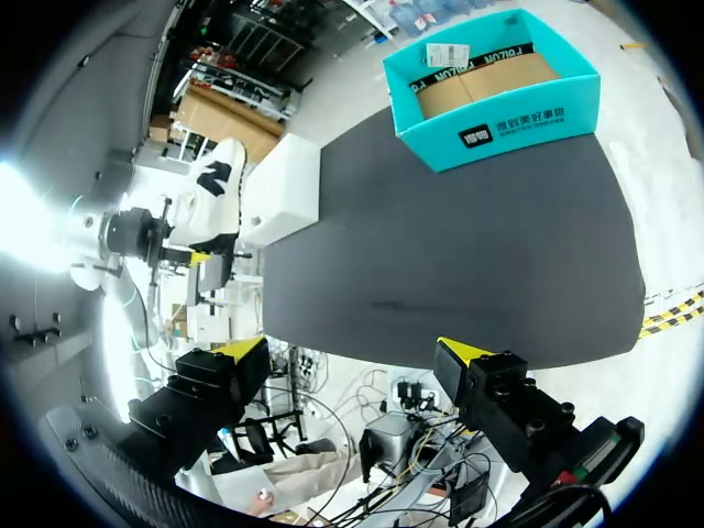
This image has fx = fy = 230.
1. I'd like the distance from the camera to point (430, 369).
about 0.419 meters
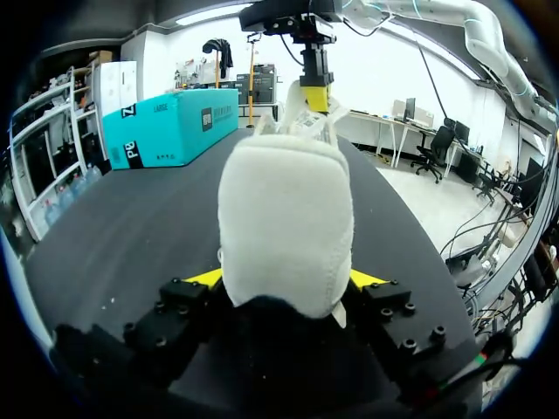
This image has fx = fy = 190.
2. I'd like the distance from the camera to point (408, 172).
about 2.358 meters
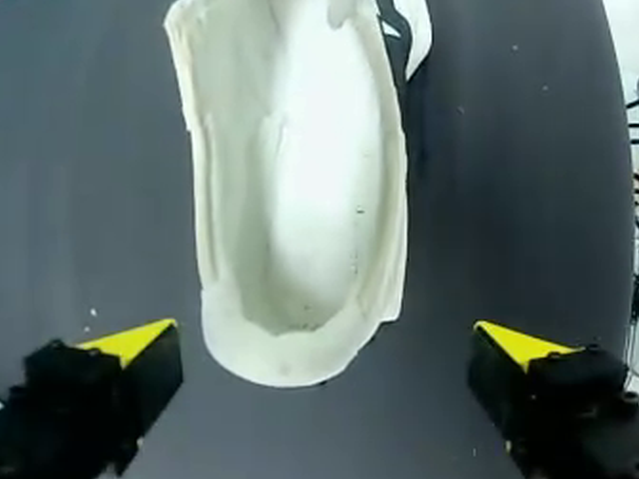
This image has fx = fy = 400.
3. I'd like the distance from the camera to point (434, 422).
about 0.213 meters
